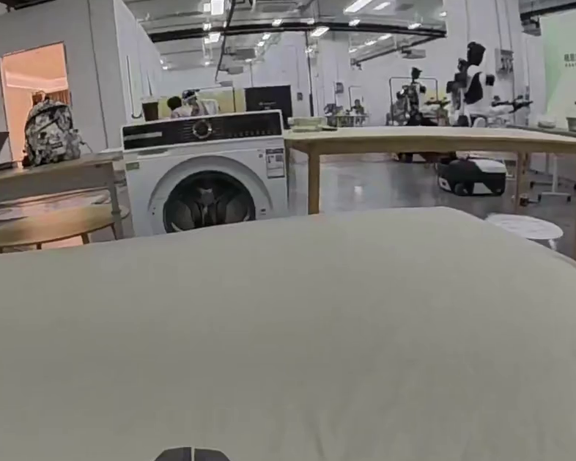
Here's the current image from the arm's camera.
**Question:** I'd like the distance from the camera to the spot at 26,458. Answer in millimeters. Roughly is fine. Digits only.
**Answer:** 284

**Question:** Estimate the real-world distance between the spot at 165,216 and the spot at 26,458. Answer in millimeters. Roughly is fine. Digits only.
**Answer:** 1282

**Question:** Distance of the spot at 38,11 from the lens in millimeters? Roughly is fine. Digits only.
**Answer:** 5144

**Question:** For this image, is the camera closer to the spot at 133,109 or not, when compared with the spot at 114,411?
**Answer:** no

